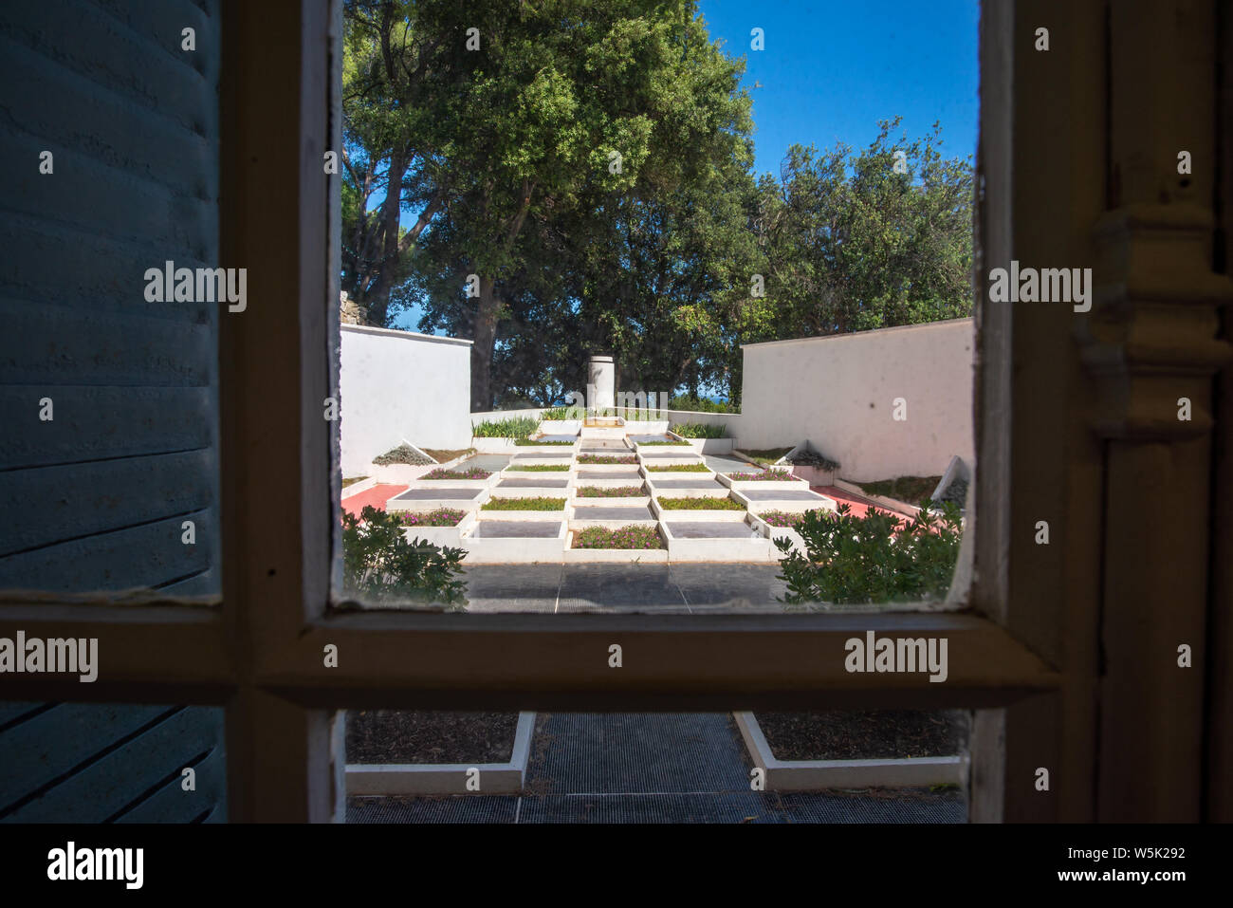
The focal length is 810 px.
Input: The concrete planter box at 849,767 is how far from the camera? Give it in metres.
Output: Its depth is about 4.82m.
